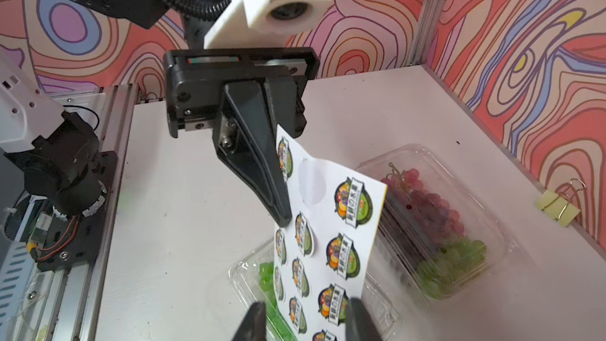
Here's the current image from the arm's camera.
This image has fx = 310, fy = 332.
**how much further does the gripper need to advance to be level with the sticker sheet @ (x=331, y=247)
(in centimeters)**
About 5.5 cm along the axis.

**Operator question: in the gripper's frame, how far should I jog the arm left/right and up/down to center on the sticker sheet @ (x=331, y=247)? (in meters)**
It's 0.010 m to the right and 0.028 m down.

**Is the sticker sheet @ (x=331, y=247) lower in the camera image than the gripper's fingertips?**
No.

